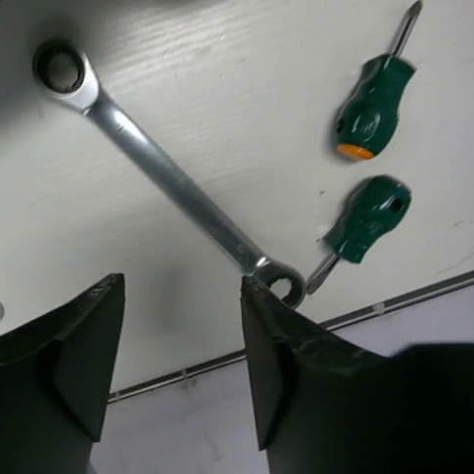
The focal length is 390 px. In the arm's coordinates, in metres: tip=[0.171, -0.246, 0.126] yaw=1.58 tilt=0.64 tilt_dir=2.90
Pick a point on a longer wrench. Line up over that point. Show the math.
Longer wrench: pixel (62, 69)
Where the gripper would land: (158, 220)
Gap right in the image ≈ -0.052 m
Gap up in the image ≈ 0.091 m
Image right, in the arm's axes = (cos(yaw), sin(yaw)) = (cos(1.58), sin(1.58)) = (-0.009, 1.000)
Image up, in the arm's axes = (-sin(yaw), cos(yaw)) = (-1.000, -0.009)
Move = gap right * image right + gap up * image up = -0.052 * (-0.009, 1.000) + 0.091 * (-1.000, -0.009) = (-0.091, -0.053) m
New position = tip + move = (0.171, -0.246) + (-0.091, -0.053) = (0.080, -0.299) m
Distance to move = sqrt((-0.091)^2 + (-0.053)^2) = 0.105 m
Already lined up (within 0.02 m)? 0.105 >= 0.02, so no
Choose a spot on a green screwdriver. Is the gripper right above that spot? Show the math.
Green screwdriver: pixel (378, 204)
Where the gripper would land: (158, 220)
Gap right in the image ≈ 0.136 m
Gap up in the image ≈ 0.012 m
Image right, in the arm's axes = (cos(yaw), sin(yaw)) = (cos(1.58), sin(1.58)) = (-0.009, 1.000)
Image up, in the arm's axes = (-sin(yaw), cos(yaw)) = (-1.000, -0.009)
Move = gap right * image right + gap up * image up = 0.136 * (-0.009, 1.000) + 0.012 * (-1.000, -0.009) = (-0.013, 0.136) m
New position = tip + move = (0.171, -0.246) + (-0.013, 0.136) = (0.158, -0.110) m
Distance to move = sqrt((-0.013)^2 + 0.136^2) = 0.137 m
Lined up (within 0.02 m)? 0.137 >= 0.02, so no
